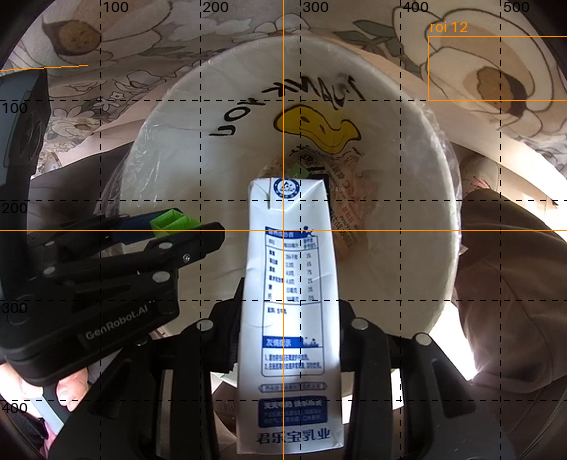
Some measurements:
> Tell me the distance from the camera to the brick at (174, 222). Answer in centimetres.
13.2 centimeters
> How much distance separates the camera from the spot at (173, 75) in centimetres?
12.1 centimeters
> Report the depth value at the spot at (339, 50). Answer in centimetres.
7.7 centimeters
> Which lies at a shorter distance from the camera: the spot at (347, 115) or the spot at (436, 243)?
the spot at (436, 243)
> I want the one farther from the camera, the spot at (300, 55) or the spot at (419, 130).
the spot at (300, 55)
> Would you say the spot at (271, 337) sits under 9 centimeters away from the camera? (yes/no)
yes
